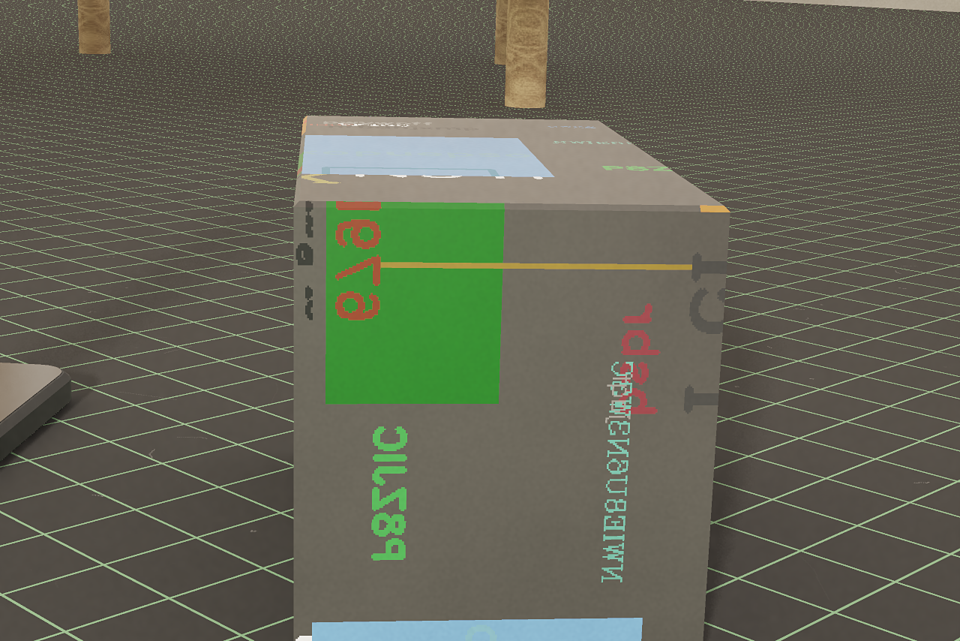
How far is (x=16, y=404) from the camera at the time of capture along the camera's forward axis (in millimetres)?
354

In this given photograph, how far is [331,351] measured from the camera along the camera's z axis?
23.4 cm

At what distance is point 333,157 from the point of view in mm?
274

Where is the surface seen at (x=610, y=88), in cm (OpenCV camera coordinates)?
(10.1, -18.0, 125.0)

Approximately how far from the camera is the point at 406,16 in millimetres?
2308

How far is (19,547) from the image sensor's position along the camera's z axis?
295 mm

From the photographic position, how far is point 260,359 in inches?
16.93

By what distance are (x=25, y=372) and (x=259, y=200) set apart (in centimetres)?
31.0

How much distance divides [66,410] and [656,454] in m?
0.185

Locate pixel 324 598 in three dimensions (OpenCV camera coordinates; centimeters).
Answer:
(-2.4, 4.2, 24.2)

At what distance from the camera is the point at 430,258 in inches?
9.12

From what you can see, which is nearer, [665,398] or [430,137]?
[665,398]

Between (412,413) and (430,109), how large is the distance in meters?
0.840

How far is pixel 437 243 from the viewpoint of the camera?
0.759 ft

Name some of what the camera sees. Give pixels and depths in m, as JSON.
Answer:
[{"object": "box", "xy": [501, 383], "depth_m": 0.237}]

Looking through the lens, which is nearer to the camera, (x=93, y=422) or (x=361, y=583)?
(x=361, y=583)

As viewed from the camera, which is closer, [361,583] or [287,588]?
[361,583]
